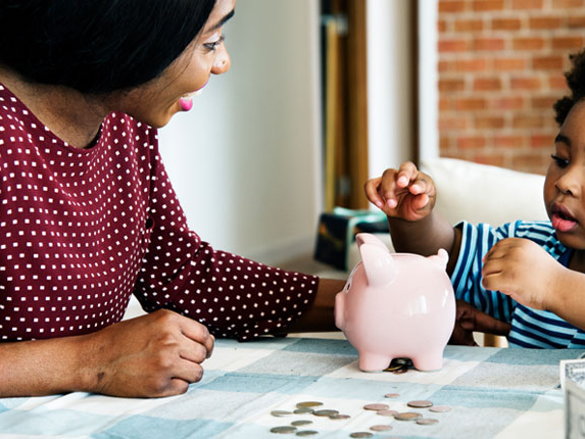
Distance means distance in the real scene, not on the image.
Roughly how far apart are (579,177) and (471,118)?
3586 millimetres

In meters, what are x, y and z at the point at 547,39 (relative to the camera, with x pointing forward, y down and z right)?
(4.47, -0.95, 1.35)

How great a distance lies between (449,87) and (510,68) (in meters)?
0.34

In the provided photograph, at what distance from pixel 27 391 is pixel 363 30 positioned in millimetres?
4210

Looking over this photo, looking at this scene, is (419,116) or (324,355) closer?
(324,355)

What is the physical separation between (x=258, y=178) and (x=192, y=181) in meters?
0.78

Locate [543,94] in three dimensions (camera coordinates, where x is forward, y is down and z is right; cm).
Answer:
(452, -67, 134)

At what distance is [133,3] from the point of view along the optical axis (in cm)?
93

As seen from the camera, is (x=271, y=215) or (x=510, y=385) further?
(x=271, y=215)

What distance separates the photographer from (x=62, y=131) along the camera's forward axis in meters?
1.03

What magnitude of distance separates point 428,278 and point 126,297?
1.34 feet

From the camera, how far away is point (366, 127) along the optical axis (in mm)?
4871

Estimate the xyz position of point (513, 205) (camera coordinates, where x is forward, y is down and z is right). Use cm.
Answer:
(182, -3, 47)

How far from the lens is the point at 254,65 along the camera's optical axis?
13.8 feet

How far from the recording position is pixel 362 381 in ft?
2.97

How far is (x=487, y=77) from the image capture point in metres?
4.60

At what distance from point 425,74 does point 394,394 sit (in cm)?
401

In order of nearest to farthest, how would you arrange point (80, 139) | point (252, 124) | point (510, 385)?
point (510, 385), point (80, 139), point (252, 124)

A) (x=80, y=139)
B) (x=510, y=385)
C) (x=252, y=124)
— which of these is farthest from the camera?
(x=252, y=124)

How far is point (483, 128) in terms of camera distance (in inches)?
183

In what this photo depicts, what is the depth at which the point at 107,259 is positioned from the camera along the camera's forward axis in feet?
3.41

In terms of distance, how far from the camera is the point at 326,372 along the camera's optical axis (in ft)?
3.10

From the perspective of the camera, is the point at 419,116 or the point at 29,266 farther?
the point at 419,116
